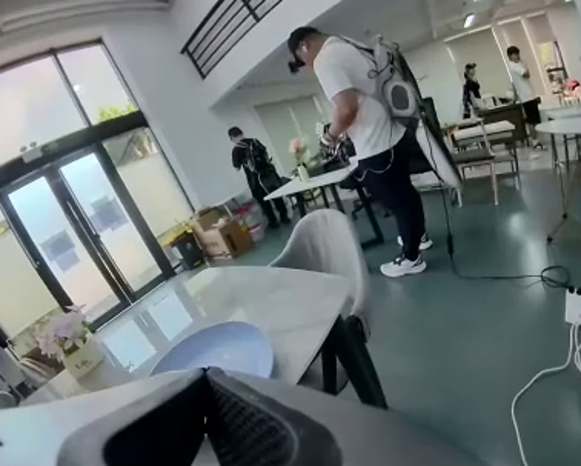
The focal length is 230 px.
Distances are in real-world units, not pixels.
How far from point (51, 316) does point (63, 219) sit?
133.8 centimetres

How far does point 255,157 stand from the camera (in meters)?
3.213

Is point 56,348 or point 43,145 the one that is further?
point 43,145

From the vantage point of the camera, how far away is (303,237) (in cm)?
85.6

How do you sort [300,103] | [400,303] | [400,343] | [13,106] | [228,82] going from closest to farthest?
[400,343] < [400,303] < [13,106] < [228,82] < [300,103]

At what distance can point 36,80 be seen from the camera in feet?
5.729

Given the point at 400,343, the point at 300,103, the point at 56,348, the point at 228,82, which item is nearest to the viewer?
the point at 56,348

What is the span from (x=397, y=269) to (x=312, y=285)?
4.131 feet

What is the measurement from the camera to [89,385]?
0.360m

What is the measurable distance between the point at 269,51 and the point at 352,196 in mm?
2304

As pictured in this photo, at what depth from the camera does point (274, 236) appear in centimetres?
324.2

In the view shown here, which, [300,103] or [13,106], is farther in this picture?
[300,103]

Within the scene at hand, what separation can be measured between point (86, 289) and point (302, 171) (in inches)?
118.93

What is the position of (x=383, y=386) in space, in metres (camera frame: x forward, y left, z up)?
(0.906, -0.438, -0.632)

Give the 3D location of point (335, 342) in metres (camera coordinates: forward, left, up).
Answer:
(0.458, -0.100, -0.216)

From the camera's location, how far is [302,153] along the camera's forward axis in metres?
1.603

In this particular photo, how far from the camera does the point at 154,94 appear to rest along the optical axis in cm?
305.9

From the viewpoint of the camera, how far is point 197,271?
121.32 inches

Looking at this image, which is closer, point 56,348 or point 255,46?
point 56,348

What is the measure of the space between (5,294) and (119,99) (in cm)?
342.1

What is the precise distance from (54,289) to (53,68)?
136.39 inches

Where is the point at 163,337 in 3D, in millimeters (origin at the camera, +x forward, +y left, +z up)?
(500, 315, -275)

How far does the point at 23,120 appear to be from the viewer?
164.0 cm
